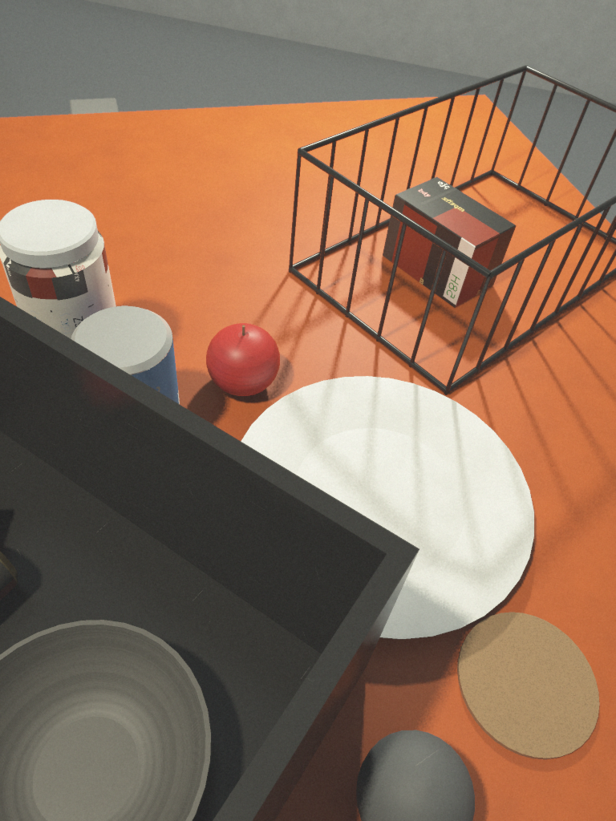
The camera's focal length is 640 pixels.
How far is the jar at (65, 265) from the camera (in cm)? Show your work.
Physical span ≈ 7.6 cm
Edge pixels: (10, 284), (105, 252)
Apparent span = √((105 - 10)² + (284 - 252)²) = 100 px
Distance = focal length × physical span / apparent span = 640 × 7.6 / 100 = 48.6 cm
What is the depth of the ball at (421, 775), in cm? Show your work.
Physical span ≈ 6.2 cm
Edge pixels: (358, 775), (469, 775)
Apparent span = 469 - 358 = 111 px
Distance = focal length × physical span / apparent span = 640 × 6.2 / 111 = 35.7 cm
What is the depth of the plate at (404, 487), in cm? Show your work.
Physical span ≈ 24.2 cm
Edge pixels: (328, 380), (491, 608)
Apparent span = √((491 - 328)² + (608 - 380)²) = 280 px
Distance = focal length × physical span / apparent span = 640 × 24.2 / 280 = 55.3 cm
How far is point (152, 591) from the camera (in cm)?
46.3
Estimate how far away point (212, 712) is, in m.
0.415
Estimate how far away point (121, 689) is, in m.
0.409
